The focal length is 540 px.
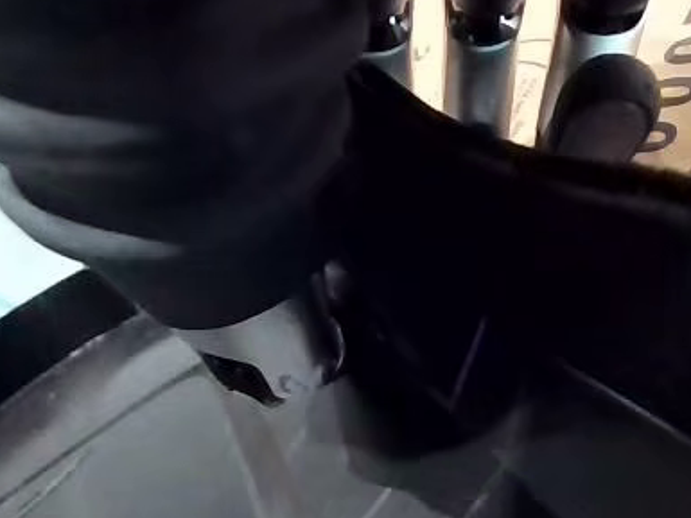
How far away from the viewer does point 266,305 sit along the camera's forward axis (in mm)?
72

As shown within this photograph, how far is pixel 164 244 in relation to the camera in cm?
5.9

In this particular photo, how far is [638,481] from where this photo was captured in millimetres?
59

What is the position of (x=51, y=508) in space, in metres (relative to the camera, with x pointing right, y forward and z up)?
(-0.070, 0.141, -0.060)

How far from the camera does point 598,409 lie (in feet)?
0.197

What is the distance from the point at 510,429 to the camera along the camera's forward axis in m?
0.071

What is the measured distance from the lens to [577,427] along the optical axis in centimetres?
6.3

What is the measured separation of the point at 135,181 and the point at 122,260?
0.040ft

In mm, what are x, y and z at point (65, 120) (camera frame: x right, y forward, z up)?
(-22, 46, 11)

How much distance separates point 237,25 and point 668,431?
0.187ft

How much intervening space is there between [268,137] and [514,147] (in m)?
0.027

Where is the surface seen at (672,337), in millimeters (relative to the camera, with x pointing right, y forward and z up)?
(32, 50, -8)

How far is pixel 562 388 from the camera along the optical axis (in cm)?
6.3

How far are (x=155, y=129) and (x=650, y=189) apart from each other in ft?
0.144

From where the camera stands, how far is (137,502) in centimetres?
13.2

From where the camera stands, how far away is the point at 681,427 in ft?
0.174

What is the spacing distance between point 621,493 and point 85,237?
65mm
